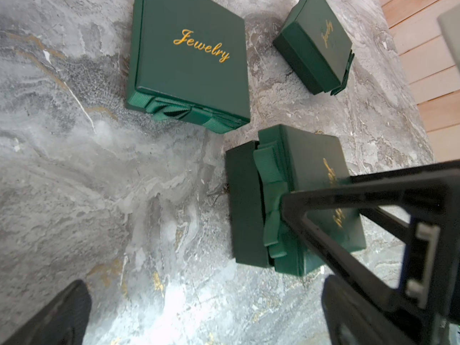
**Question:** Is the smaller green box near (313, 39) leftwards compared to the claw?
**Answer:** nope

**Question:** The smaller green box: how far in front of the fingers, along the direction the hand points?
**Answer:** approximately 0.208m

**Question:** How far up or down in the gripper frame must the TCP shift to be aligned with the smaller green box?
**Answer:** 0.073m up

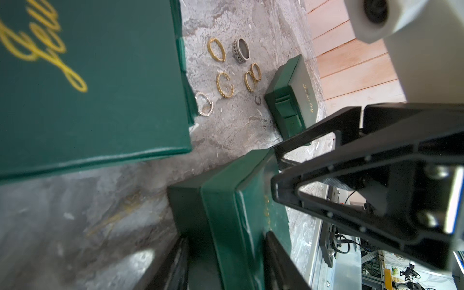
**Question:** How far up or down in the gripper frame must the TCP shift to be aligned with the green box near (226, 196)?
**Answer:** 0.038m up

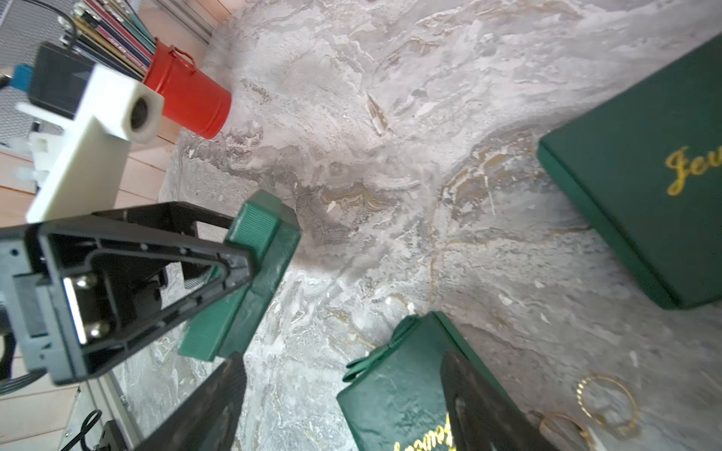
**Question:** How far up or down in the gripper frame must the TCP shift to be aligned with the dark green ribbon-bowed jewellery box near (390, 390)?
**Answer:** 0.056m down

